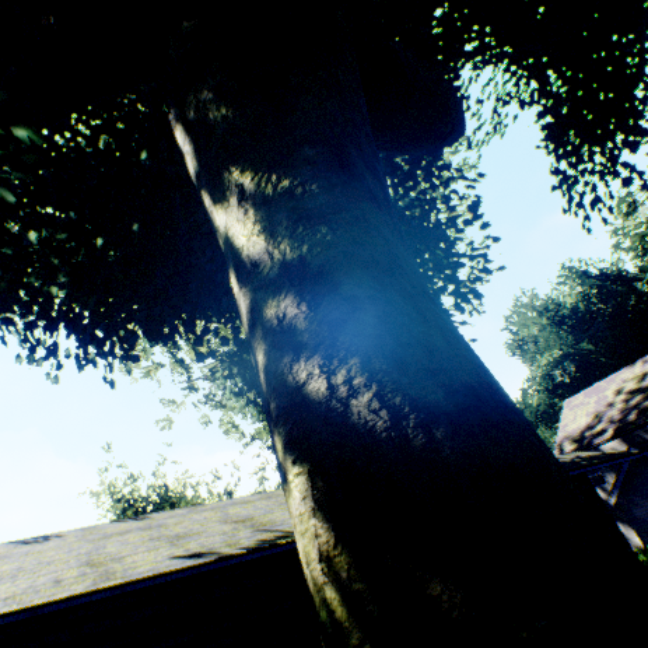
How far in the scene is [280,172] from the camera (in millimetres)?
3054

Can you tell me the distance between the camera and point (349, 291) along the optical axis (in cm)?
242

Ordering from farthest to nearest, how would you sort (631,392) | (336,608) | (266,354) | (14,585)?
1. (631,392)
2. (14,585)
3. (266,354)
4. (336,608)

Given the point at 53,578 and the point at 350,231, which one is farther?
the point at 53,578

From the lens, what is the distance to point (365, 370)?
85.8 inches

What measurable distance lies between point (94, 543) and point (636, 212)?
75747 mm

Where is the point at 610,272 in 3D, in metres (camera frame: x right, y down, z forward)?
(40.75, -7.22, 69.41)

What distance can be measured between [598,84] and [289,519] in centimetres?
1231

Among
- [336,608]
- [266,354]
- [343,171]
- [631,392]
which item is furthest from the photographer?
[631,392]

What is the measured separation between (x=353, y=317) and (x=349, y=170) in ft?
4.24

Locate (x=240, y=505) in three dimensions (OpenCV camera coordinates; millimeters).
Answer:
(-2187, 4719, 11169)

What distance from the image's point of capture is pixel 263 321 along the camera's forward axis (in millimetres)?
2677

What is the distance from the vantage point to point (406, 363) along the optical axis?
7.20ft

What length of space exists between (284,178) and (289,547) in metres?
5.79

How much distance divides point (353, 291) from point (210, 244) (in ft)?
26.5

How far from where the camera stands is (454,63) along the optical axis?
36.5 ft

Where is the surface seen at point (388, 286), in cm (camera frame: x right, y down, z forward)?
(34, -20, 252)

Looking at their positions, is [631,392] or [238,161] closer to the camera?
[238,161]

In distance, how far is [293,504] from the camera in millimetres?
2206

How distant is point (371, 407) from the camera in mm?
2064

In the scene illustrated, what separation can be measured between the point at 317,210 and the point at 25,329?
887cm

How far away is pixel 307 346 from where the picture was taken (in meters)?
2.34

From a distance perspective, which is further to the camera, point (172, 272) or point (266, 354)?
point (172, 272)
